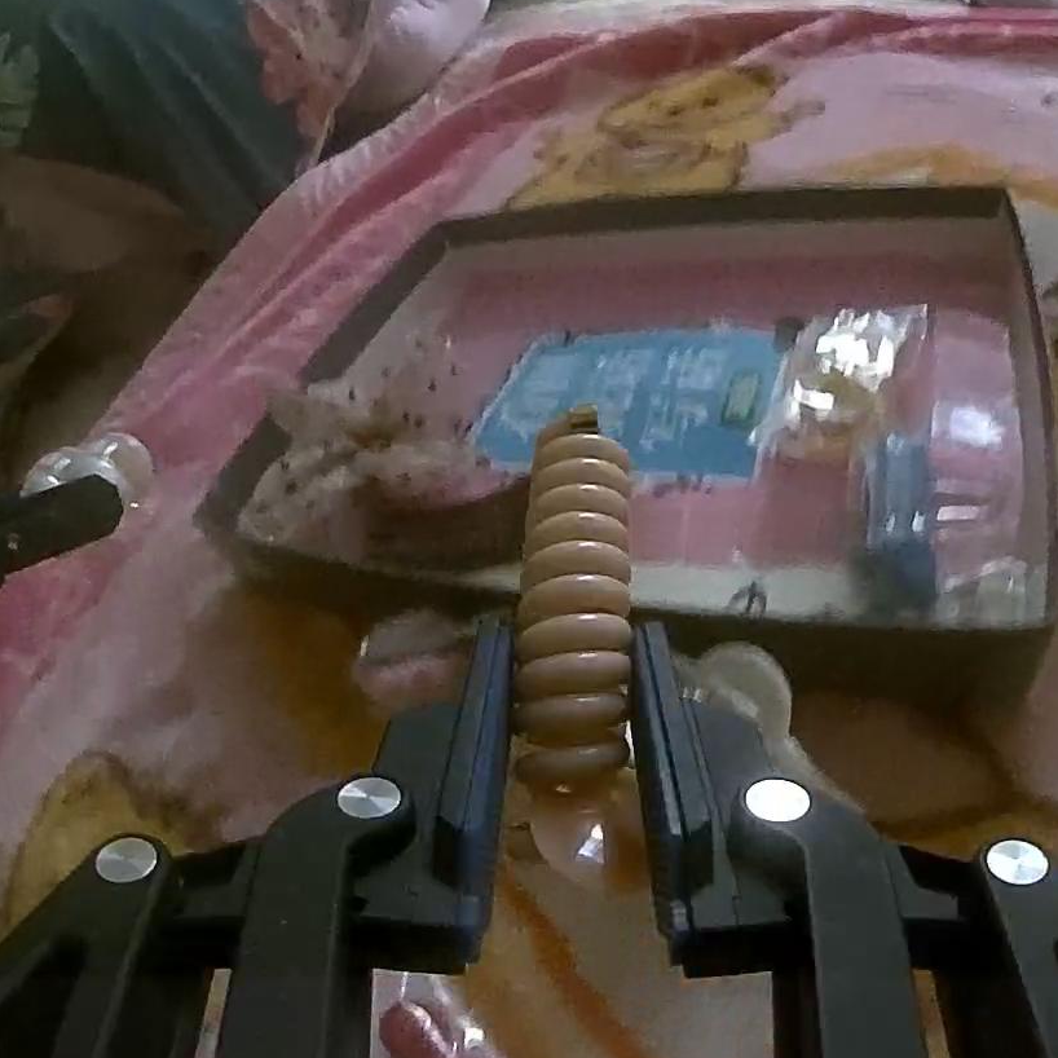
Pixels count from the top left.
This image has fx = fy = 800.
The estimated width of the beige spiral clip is 0.017 m.
